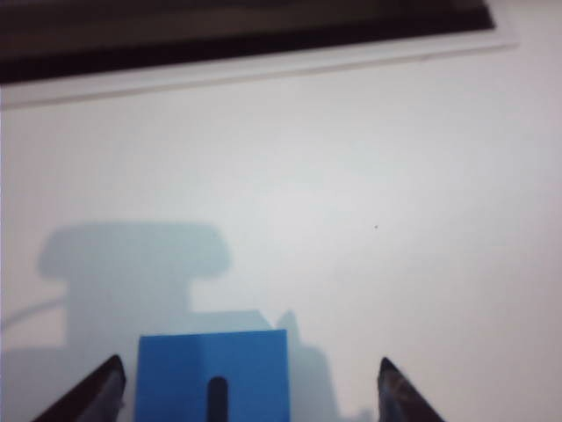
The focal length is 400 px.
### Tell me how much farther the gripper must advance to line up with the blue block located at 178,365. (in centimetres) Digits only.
2.4

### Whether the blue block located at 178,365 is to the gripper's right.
no

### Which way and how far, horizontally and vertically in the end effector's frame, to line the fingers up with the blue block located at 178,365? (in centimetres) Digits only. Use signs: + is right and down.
(-2.7, 2.7)

